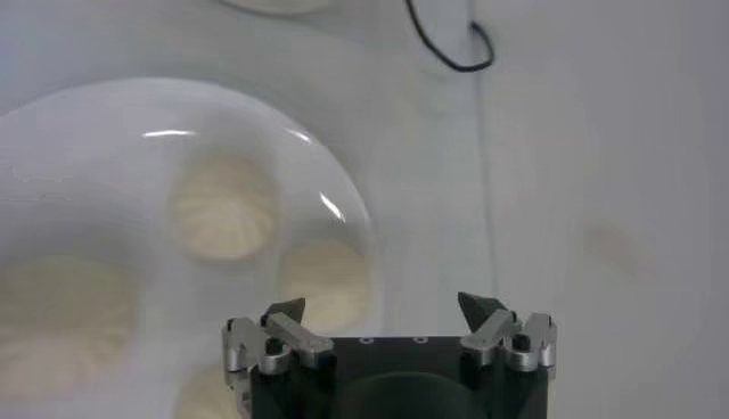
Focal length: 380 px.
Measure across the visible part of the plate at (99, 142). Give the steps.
Actual size ~ 21.7 cm
Edges: (190, 81), (190, 372)
Apparent size = 372 - 81 = 291 px
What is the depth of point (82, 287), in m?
0.24
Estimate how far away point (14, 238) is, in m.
0.23
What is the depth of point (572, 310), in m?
0.43
